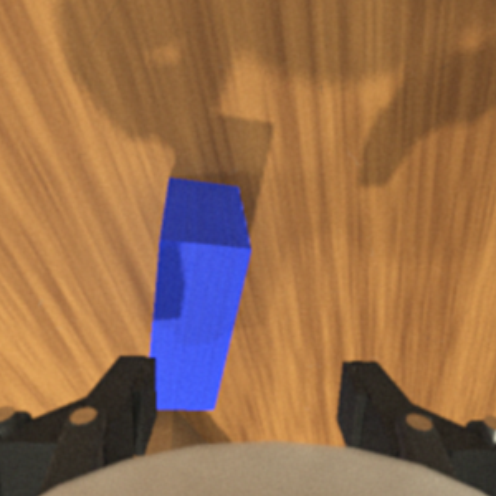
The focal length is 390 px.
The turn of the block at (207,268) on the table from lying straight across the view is 79°.
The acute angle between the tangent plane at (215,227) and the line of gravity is 0°.
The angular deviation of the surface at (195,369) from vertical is 90°.
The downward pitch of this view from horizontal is 56°.
